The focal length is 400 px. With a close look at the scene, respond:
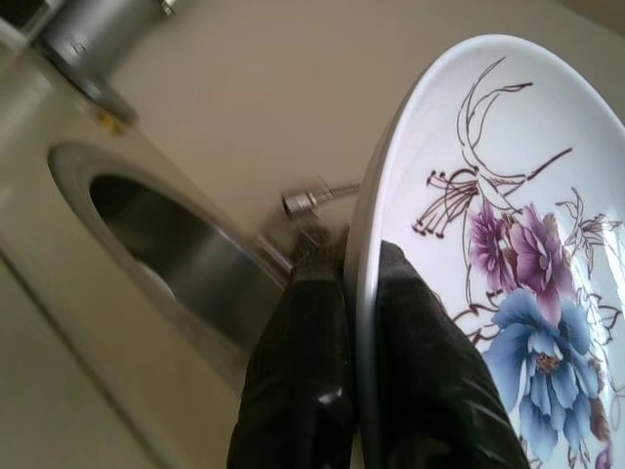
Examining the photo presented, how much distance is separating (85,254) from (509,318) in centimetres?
24.2

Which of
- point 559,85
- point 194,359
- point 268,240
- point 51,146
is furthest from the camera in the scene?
point 268,240

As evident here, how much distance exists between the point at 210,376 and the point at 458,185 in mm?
181

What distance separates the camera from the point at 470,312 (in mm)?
133

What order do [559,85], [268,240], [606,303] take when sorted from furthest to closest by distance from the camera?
[268,240] > [606,303] > [559,85]

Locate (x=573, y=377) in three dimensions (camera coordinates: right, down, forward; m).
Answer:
(0.103, 0.059, 0.154)

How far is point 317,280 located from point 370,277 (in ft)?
0.033

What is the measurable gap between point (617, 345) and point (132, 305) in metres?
0.254

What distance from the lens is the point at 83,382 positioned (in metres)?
0.173

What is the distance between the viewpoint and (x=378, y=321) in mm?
68

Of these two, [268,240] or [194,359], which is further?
[268,240]

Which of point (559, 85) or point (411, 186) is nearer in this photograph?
point (411, 186)

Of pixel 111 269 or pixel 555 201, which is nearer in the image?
pixel 555 201

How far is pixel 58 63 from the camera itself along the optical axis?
0.806 m

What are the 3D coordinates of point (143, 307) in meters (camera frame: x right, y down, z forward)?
(-0.105, 0.049, 0.244)

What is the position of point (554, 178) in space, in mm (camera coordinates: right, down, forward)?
(107, -22, 173)

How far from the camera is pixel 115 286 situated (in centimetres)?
24.2

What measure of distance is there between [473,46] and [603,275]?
13.6cm

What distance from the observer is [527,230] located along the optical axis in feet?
0.530

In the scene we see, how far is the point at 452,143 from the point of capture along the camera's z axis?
0.138m

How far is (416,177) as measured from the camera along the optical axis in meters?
0.130

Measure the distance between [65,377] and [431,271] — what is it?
16.5 centimetres

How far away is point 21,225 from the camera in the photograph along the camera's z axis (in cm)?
22.5
